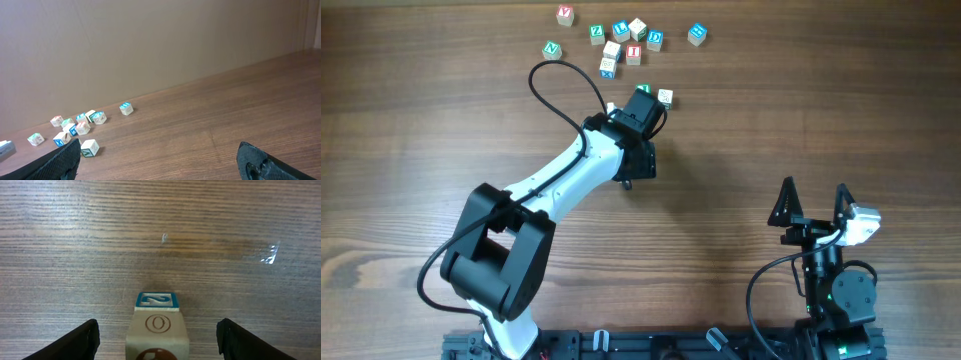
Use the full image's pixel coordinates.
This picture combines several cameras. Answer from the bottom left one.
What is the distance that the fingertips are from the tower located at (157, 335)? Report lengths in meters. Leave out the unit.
0.018

